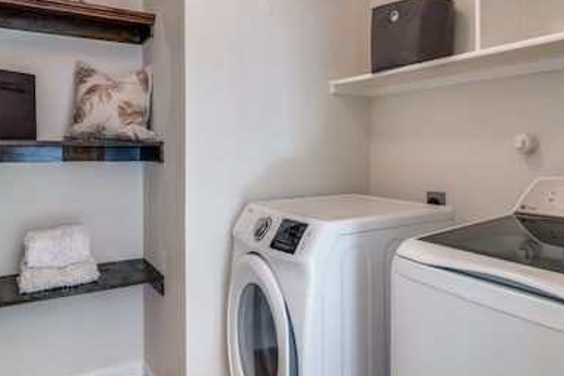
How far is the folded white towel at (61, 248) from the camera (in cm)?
195.1
